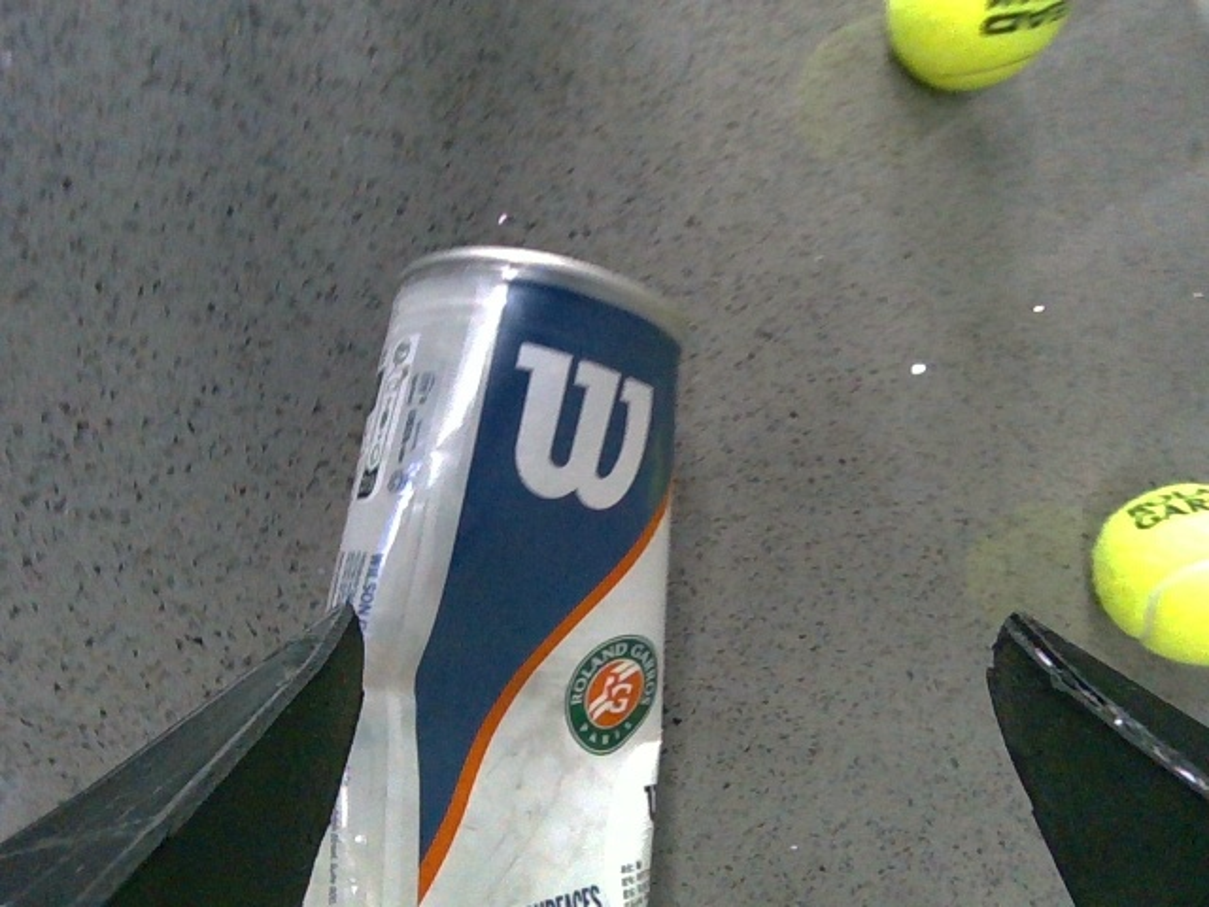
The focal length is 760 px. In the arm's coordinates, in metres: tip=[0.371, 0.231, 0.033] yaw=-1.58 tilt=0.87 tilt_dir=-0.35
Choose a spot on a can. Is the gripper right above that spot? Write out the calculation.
Can: at (501, 567)
Where the gripper would land: (523, 646)
Offset right in the picture: about -0.008 m
Offset up in the picture: about 0.015 m
Picture right, in the arm's axes = (cos(yaw), sin(yaw)) = (cos(-1.58), sin(-1.58)) = (-0.009, -1.000)
Picture up, in the arm's axes = (-sin(yaw), cos(yaw)) = (1.000, -0.009)
Move = offset right * picture right + offset up * picture up = -0.008 * (-0.009, -1.000) + 0.015 * (1.000, -0.009) = (0.015, 0.008) m
Goal = tip + move = (0.371, 0.231) + (0.015, 0.008) = (0.386, 0.239) m
Distance to move = sqrt(0.015^2 + 0.008^2) = 0.017 m
Lined up (within 0.02 m)? 0.017 < 0.02, so yes
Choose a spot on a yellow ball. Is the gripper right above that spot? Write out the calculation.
Yellow ball: at (958, 46)
Where the gripper would land: (523, 646)
Offset right in the picture: about 0.157 m
Offset up in the picture: about 0.222 m
Picture right, in the arm's axes = (cos(yaw), sin(yaw)) = (cos(-1.58), sin(-1.58)) = (-0.009, -1.000)
Picture up, in the arm's axes = (-sin(yaw), cos(yaw)) = (1.000, -0.009)
Move = offset right * picture right + offset up * picture up = 0.157 * (-0.009, -1.000) + 0.222 * (1.000, -0.009) = (0.221, -0.159) m
Goal = tip + move = (0.371, 0.231) + (0.221, -0.159) = (0.592, 0.072) m
Distance to move = sqrt(0.221^2 + (-0.159)^2) = 0.272 m
Lined up (within 0.02 m)? 0.272 >= 0.02, so no
